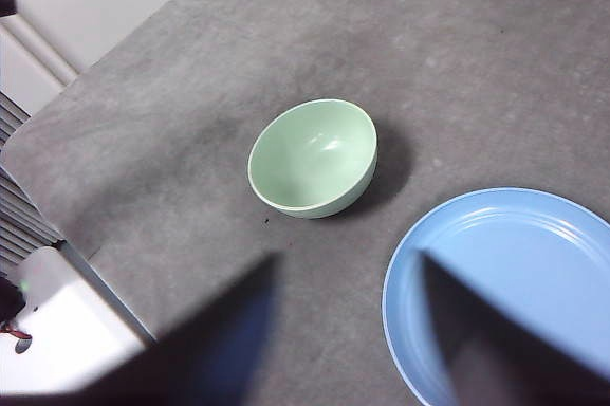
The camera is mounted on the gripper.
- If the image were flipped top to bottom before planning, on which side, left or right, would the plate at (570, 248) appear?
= right
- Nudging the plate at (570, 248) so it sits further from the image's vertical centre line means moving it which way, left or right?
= right
